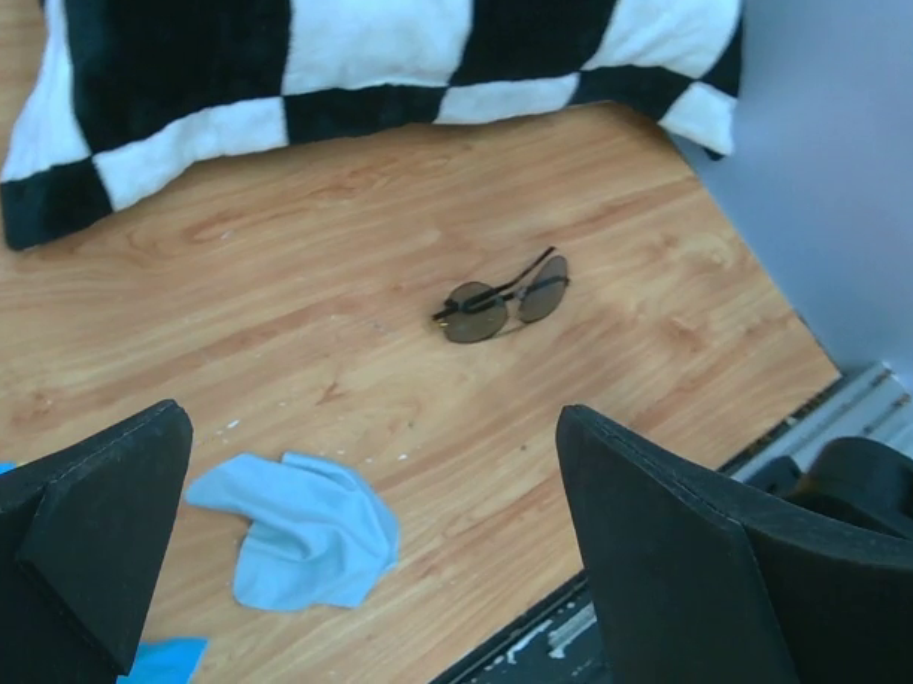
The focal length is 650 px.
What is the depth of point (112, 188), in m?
0.43
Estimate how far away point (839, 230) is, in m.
0.68
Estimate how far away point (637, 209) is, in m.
0.66
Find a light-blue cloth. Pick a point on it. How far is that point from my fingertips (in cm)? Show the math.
Where the fingertips would meet: at (371, 413), depth ≈ 14.9 cm
Light-blue cloth: at (321, 543), depth ≈ 42.1 cm
Forward = object depth - fingertip depth = 42.1 - 14.9 = 27.2 cm
Right of the fingertips ≈ -3.4 cm
Down from the fingertips ≈ 11.9 cm
Total distance = √(forward² + right² + down²) = √(27.2² + (-3.4)² + 11.9²) = 29.9 cm
